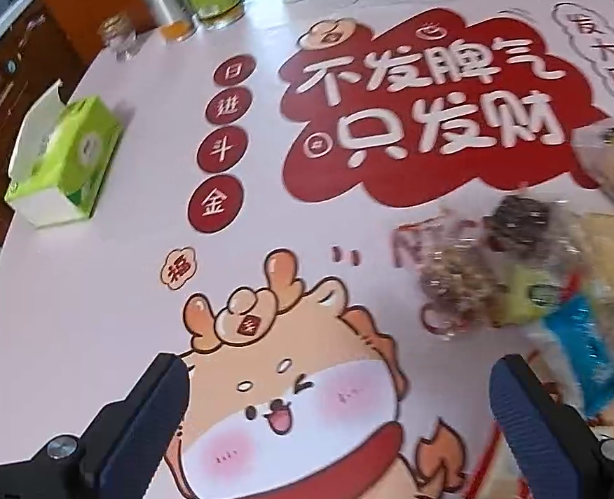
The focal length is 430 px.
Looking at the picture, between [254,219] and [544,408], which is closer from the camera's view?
[544,408]

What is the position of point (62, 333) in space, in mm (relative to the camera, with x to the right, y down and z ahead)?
(-229, 78, 352)

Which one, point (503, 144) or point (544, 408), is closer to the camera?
point (544, 408)

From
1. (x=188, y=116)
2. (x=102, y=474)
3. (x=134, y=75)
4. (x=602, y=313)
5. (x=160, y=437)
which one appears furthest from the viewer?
(x=134, y=75)

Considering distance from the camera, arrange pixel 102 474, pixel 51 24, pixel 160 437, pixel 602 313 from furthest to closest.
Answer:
pixel 51 24 > pixel 602 313 > pixel 160 437 > pixel 102 474

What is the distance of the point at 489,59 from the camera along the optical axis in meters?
0.396

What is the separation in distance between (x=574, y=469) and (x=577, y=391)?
0.193 meters

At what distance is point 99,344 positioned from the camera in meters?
0.335

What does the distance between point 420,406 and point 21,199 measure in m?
0.428

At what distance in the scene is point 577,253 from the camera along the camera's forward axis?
25.0 centimetres

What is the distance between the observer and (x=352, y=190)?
0.349 m

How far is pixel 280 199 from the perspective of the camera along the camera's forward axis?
36.4 cm

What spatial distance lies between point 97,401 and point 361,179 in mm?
288

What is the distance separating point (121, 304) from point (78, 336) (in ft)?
0.179

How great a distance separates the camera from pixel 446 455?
23.4 cm

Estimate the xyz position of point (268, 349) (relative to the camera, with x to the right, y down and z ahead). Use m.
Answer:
(-0.027, 0.070, 0.298)

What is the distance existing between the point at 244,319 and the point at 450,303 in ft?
0.486

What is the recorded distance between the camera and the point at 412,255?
12.12 inches

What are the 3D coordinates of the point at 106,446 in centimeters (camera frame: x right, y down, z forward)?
(-4.1, 4.0, 7.4)

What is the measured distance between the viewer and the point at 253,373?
29.2 cm

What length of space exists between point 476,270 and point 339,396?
0.121m

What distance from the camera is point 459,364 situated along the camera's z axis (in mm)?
260

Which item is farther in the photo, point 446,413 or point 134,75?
point 134,75
